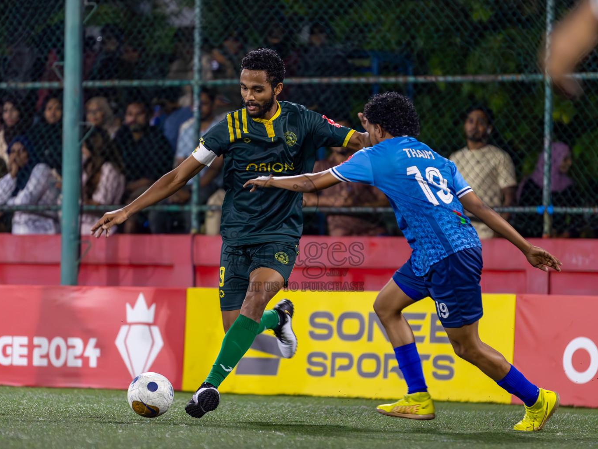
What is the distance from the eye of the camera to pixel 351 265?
50.9 feet

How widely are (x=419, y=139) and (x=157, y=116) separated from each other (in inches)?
110

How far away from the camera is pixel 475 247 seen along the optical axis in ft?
31.8

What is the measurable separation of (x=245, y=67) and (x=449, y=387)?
12.8ft

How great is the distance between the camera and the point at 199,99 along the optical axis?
52.4 feet

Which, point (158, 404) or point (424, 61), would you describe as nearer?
point (158, 404)

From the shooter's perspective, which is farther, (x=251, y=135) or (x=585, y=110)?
(x=585, y=110)

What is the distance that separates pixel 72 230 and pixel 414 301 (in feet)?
19.7

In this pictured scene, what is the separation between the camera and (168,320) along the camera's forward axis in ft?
46.7

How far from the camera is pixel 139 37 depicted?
689 inches

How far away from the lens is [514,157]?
15.7 meters

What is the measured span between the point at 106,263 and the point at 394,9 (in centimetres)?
378

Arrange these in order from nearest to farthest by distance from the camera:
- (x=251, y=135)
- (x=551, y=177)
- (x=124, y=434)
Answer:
(x=124, y=434), (x=251, y=135), (x=551, y=177)

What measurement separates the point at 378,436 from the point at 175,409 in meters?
2.51

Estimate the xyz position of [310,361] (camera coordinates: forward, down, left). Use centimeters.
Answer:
(1361, 112, -10)

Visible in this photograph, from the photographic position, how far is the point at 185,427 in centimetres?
933

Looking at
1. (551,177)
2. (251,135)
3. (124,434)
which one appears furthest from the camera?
(551,177)

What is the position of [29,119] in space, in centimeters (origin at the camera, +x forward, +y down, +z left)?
(1745, -110, 281)

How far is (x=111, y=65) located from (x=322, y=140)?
7.05 metres

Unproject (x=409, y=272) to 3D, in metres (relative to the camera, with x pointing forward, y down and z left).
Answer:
(10.27, 0.30, -0.68)

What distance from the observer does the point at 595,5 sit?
6.51 metres

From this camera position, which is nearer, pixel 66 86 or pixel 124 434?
pixel 124 434

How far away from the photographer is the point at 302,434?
29.9 feet
